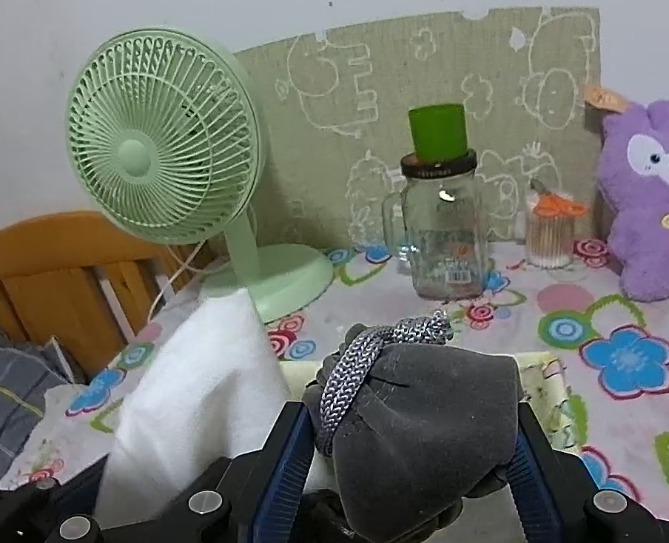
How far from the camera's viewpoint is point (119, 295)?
2.537ft

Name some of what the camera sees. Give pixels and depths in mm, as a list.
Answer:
- grey drawstring pouch (425, 443): 93 mm

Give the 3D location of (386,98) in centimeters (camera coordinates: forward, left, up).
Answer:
(50.8, -5.6, 20.4)

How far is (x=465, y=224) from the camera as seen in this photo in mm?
406

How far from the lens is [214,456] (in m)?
0.130

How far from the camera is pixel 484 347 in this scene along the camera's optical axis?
14.40 inches

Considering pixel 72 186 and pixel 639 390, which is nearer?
pixel 639 390

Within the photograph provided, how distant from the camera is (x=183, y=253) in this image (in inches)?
25.87

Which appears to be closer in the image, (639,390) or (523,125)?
(639,390)

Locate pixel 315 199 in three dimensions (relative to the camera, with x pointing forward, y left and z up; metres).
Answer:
(0.599, 0.026, 0.095)

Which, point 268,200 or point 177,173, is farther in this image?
point 268,200

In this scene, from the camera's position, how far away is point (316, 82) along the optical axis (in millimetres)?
524

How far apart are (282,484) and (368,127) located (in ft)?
1.633

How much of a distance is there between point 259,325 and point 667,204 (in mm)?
390

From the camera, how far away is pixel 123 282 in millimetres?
750

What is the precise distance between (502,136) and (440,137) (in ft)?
0.482

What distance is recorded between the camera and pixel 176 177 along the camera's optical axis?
1.231 ft

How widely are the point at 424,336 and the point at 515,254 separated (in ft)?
1.394
